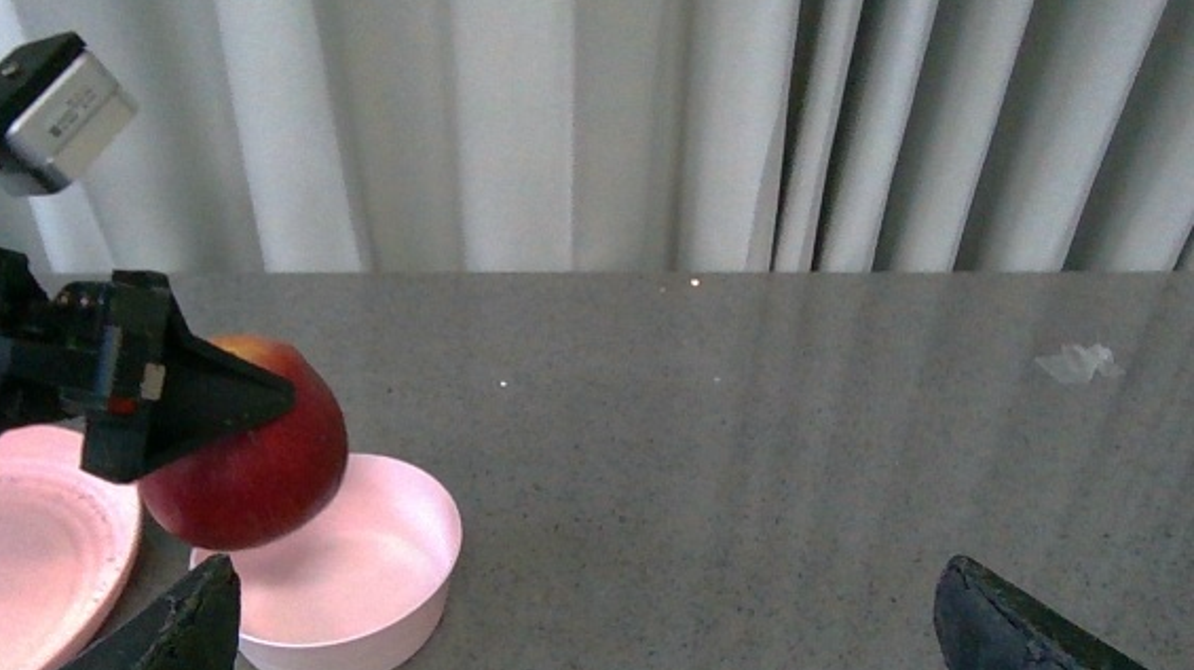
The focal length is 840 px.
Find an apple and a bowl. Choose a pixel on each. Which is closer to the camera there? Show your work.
Apple: at (256, 485), depth: about 32.4 cm
Bowl: at (345, 592), depth: about 40.6 cm
Compare the depths: 32.4 < 40.6
Answer: apple
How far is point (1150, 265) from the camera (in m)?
0.703
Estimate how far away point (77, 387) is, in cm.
25.0
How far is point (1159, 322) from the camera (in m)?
0.639
